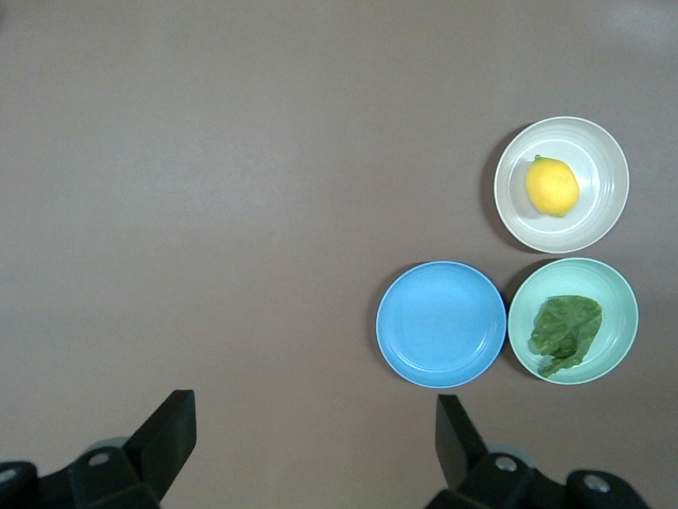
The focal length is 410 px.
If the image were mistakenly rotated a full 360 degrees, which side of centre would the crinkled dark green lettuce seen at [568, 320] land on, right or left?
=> right
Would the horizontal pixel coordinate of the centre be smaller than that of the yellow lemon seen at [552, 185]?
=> yes
